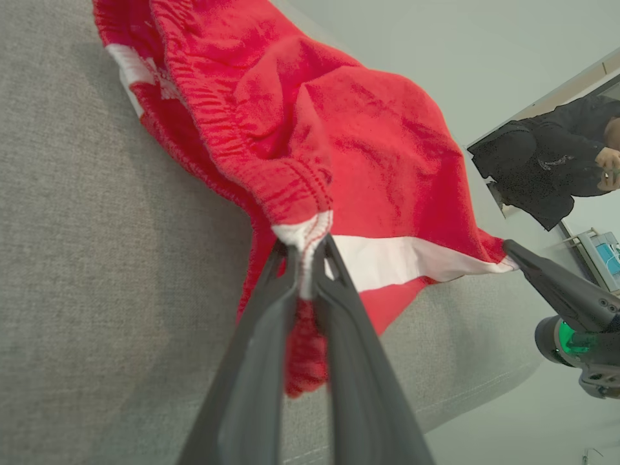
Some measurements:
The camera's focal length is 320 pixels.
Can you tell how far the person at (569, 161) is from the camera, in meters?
roughly 1.394 meters
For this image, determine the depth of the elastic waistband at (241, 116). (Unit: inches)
roughly 5.3 inches
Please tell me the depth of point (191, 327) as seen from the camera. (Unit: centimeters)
roughly 13.0 centimeters
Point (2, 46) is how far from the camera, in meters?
roughly 0.111 meters
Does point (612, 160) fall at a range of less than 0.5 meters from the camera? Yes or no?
no
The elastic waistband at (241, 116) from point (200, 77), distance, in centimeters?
roughly 2.7 centimeters
